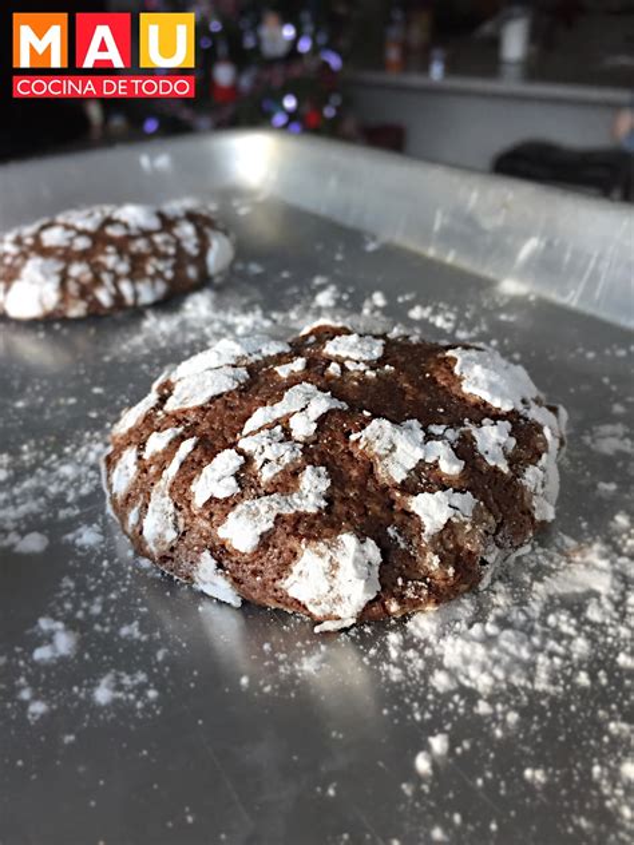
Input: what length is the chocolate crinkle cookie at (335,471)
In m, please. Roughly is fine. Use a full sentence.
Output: In real life, the chocolate crinkle cookie at (335,471) is about 0.06 meters long.
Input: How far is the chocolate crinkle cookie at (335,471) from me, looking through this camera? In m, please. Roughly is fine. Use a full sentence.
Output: The distance between the lens and the chocolate crinkle cookie at (335,471) is 0.18 meters.
